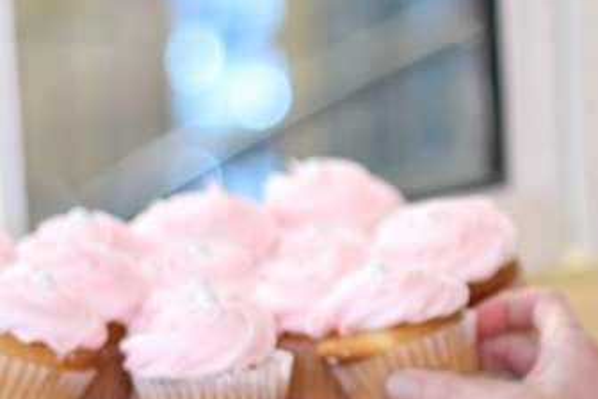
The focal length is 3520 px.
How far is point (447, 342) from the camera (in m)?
1.529
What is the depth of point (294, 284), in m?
1.546
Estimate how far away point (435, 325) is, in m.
1.525
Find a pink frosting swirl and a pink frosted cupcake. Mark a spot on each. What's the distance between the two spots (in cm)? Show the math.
Pink frosting swirl: at (385, 300), depth ≈ 151.6 cm
Pink frosted cupcake: at (102, 294), depth ≈ 152.0 cm
Offset in the image plane ≈ 12.3 cm
Depth offset = 152.0 - 151.6 = 0.4 cm
Straight-line distance = sqrt(offset in the image plane^2 + depth offset^2) = sqrt(12.3^2 + 0.4^2) = 12.3 cm
